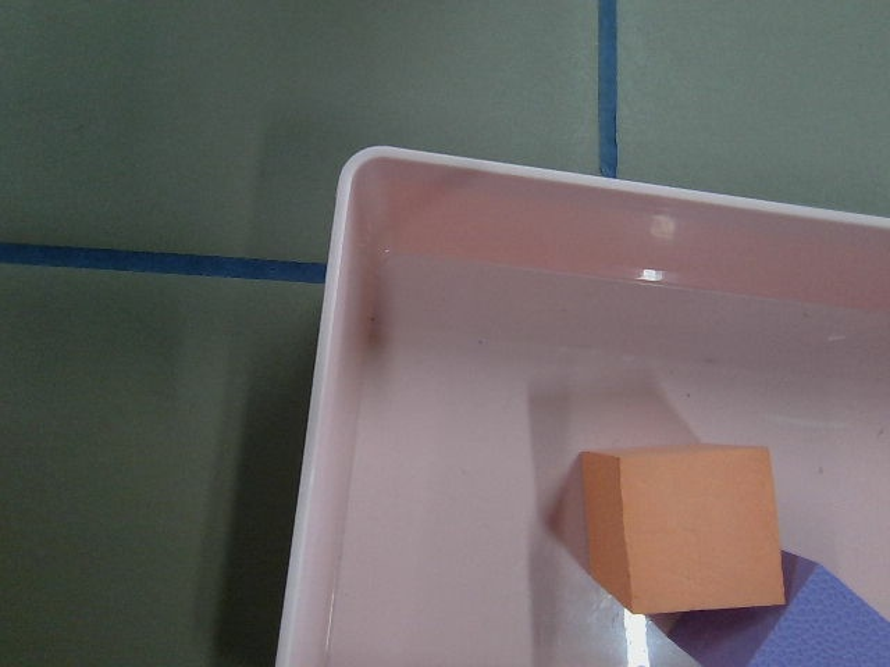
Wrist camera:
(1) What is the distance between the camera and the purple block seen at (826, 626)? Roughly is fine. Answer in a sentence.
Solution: It's roughly 259 millimeters from the lens.
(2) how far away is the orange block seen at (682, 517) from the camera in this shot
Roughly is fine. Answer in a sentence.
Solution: I'd estimate 259 millimeters.
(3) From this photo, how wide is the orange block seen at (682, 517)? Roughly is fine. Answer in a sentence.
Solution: I'd say 80 millimeters.
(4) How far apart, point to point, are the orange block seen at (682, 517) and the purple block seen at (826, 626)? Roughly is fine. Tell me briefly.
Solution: Roughly 73 millimeters.
